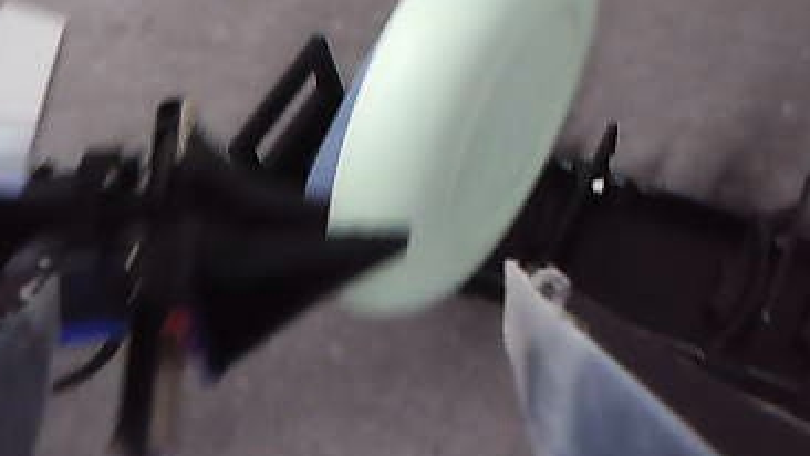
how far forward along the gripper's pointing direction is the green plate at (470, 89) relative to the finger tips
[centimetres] 23.9 cm
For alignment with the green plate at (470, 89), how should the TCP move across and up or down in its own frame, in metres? Right by 0.065 m / down by 0.062 m
